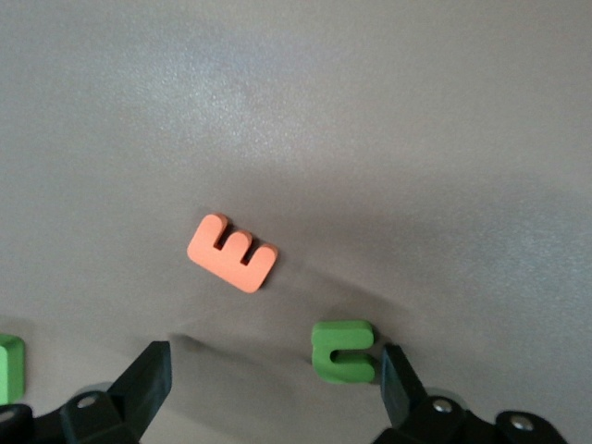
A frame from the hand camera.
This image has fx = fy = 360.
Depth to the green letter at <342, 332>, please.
About 0.139 metres.
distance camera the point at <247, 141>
About 0.137 metres.
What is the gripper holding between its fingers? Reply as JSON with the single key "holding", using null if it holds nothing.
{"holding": null}
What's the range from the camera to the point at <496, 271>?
About 0.137 metres.
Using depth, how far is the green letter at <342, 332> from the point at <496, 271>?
About 0.064 metres.
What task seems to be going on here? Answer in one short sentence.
The gripper seems to be picking up or sorting colourful letter-shaped pieces on a grey surface.
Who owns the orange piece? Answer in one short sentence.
The photo can't tell us who owns the orange piece.
